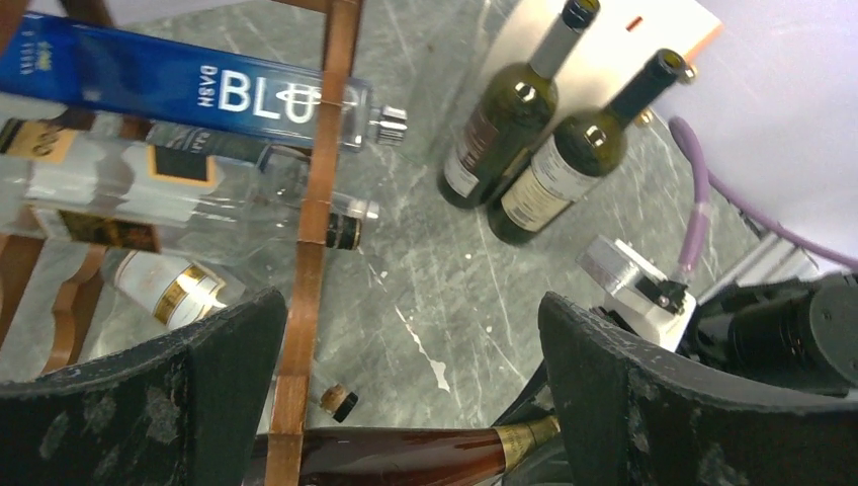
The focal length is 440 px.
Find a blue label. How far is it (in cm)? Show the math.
Location: (73, 63)
Opposite edges: (153, 118), (168, 41)
Apparent size = √((168 − 153)² + (118 − 41)²) = 78 px
True size ≈ 5.8 cm
Distance from the camera = focal length × true size / apparent size = 440 × 5.8 / 78 = 32.7 cm
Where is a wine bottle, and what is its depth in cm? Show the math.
Location: (513, 111)
Opposite edges: (489, 81), (550, 117)
Apparent size = √((550 − 489)² + (117 − 81)²) = 71 px
True size ≈ 6.9 cm
Distance from the camera = focal length × true size / apparent size = 440 × 6.9 / 71 = 42.8 cm
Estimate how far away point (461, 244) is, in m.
0.561
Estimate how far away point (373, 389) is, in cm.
46.4
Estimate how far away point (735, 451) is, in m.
0.054
